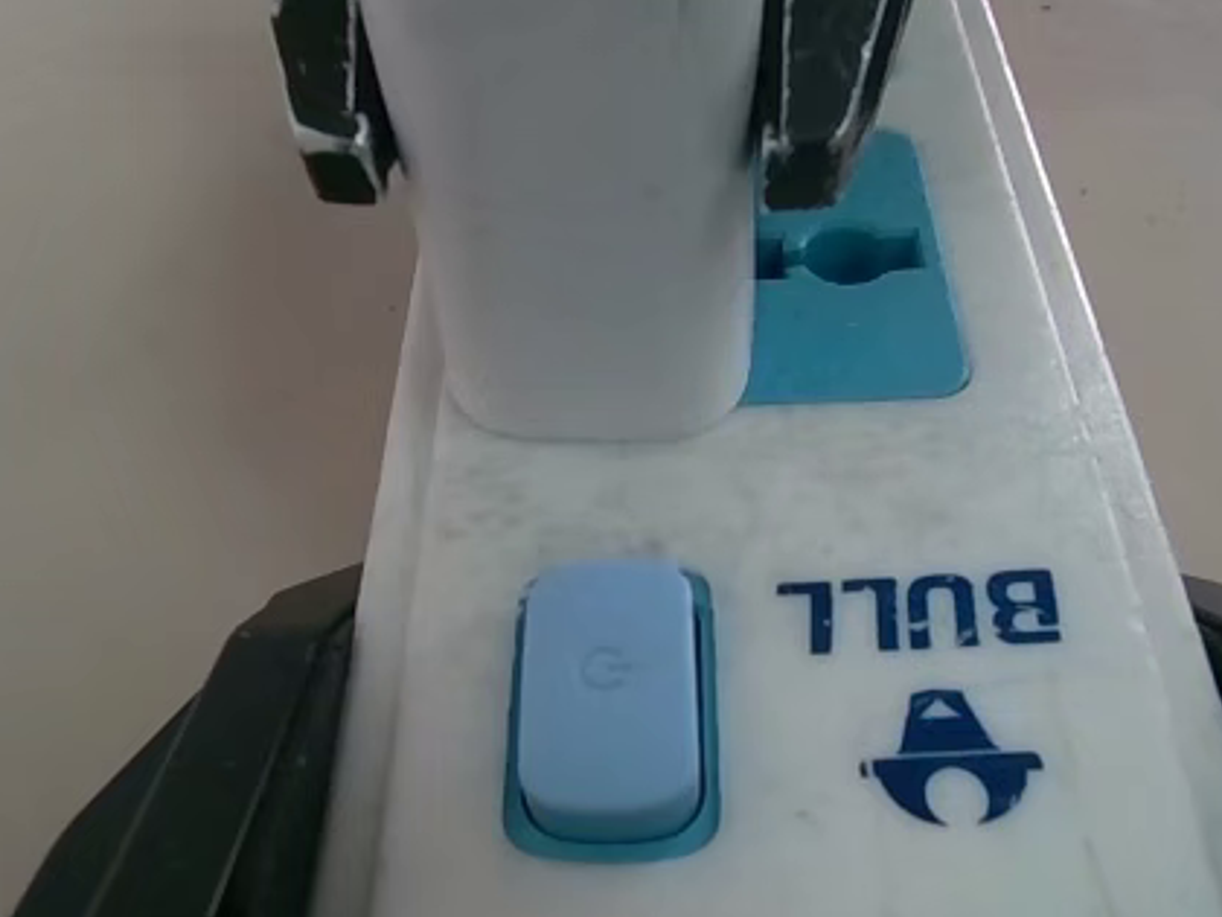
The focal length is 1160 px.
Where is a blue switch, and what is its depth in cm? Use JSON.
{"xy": [609, 705], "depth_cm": 7.2}
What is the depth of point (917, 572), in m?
0.08
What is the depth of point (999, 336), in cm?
9.4
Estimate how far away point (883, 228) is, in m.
0.10
